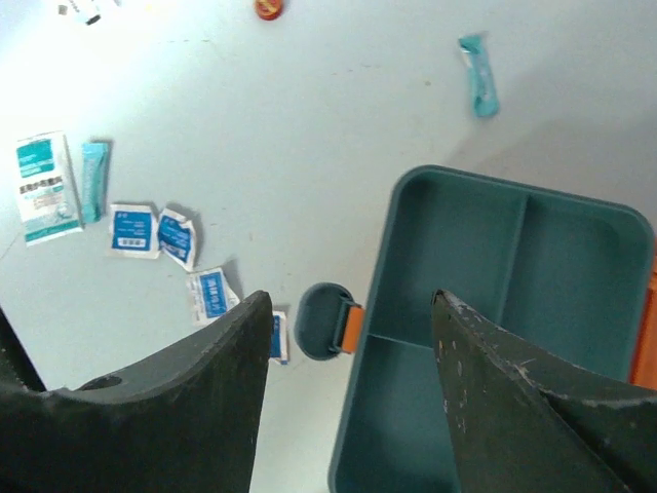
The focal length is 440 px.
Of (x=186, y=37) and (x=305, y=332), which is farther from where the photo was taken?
(x=186, y=37)

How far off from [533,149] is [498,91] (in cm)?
6.0

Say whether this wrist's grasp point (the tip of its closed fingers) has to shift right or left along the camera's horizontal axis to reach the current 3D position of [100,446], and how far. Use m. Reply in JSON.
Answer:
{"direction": "left", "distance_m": 0.035}

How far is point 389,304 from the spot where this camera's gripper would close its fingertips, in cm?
12.7

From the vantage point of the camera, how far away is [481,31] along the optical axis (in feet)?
1.284

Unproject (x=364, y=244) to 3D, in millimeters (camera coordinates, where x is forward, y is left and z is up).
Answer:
(394, -33, 1)

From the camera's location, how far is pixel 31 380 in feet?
1.417

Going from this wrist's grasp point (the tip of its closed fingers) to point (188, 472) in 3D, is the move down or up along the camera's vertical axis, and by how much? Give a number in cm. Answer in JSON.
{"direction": "down", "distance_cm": 2.1}

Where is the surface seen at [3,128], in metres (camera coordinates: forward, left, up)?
(0.450, 0.320, 0.116)

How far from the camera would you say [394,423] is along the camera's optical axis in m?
0.277

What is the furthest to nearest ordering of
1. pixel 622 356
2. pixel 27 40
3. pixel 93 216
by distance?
pixel 27 40 > pixel 93 216 > pixel 622 356

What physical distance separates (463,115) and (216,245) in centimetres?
25.4

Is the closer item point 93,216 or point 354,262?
point 354,262

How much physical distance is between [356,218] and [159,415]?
0.339m

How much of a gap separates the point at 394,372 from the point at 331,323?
5.1 cm

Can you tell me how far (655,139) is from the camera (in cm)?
36.6

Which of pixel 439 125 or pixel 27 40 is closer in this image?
pixel 439 125

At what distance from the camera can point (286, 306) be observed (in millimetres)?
400

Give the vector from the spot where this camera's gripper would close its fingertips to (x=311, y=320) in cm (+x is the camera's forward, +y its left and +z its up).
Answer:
(12.2, 1.8, -2.8)

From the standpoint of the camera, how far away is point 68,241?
0.433 metres

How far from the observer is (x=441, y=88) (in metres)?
0.393

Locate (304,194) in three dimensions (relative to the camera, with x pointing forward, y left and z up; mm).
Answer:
(404, 21, 47)

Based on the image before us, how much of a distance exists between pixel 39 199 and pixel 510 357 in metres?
0.476

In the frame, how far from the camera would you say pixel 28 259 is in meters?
0.438

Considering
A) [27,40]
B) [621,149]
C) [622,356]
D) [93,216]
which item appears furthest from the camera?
[27,40]

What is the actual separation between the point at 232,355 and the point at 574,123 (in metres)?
0.388

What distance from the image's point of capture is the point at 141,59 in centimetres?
43.5
